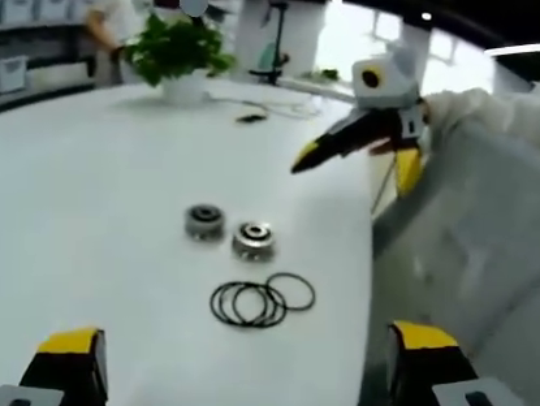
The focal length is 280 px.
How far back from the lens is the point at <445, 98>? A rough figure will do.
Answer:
30 centimetres
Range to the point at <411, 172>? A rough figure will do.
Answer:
23 centimetres
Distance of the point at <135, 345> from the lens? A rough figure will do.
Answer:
15 centimetres
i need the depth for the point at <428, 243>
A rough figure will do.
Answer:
28 centimetres
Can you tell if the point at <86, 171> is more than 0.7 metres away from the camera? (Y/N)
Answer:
N
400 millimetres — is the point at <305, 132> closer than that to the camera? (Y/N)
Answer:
N
